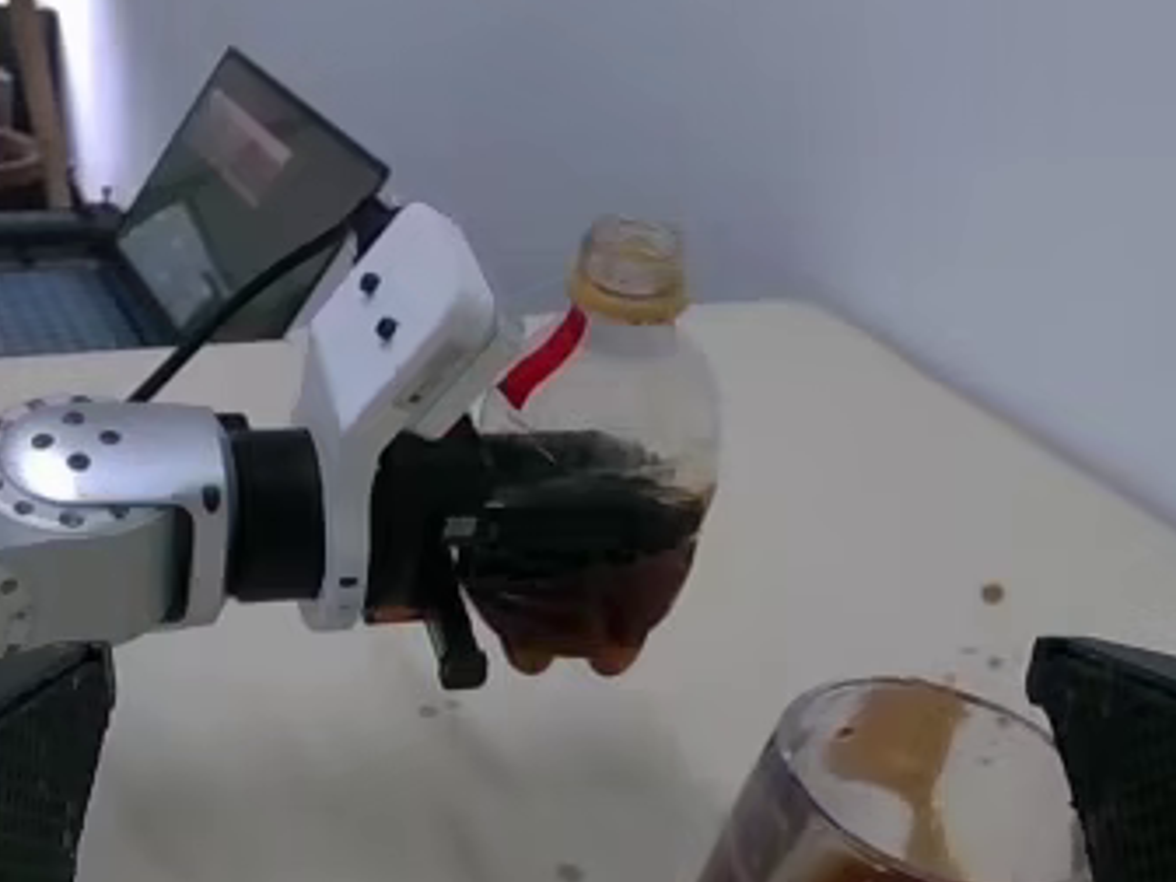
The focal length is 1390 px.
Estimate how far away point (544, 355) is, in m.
0.382
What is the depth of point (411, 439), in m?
0.352
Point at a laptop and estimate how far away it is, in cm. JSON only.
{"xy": [253, 180], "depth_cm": 102.6}
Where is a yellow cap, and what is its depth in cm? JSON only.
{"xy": [628, 278], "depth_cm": 37.3}
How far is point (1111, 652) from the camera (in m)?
0.096
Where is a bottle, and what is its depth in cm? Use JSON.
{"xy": [596, 425], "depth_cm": 38.2}
